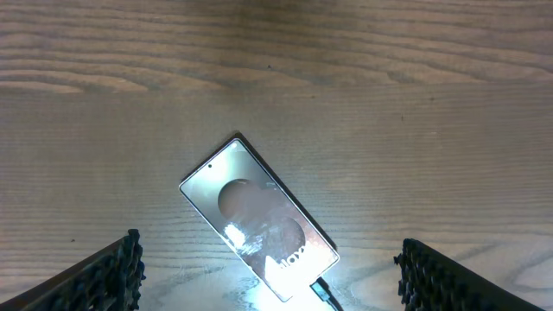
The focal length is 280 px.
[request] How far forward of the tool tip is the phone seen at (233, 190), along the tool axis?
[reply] roughly 15.9 cm
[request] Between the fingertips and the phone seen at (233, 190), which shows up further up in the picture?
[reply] the phone seen at (233, 190)
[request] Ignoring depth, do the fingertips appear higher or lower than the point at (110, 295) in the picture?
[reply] higher
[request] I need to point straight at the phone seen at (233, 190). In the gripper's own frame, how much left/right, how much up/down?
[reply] left 4.4 cm, down 7.8 cm
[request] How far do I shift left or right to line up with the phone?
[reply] left 4.4 cm
